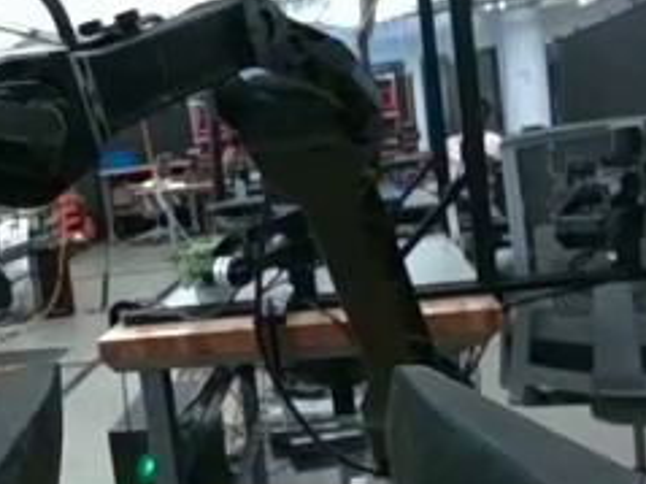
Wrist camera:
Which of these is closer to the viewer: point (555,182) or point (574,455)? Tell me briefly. I'd say point (574,455).
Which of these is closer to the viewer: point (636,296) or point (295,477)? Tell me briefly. It looks like point (636,296) is nearer.
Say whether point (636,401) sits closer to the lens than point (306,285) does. Nope
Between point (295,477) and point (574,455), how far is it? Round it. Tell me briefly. Roughly 2.5 metres.
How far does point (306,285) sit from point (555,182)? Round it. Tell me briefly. They're about 0.5 metres apart.
